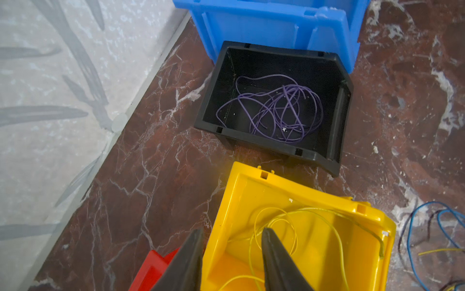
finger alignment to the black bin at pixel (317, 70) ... 11 cm right / 7 cm up
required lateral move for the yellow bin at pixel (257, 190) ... right
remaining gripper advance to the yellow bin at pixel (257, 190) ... 12 cm
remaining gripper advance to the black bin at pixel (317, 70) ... 16 cm
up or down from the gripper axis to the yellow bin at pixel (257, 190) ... down
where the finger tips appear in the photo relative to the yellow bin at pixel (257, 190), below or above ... below
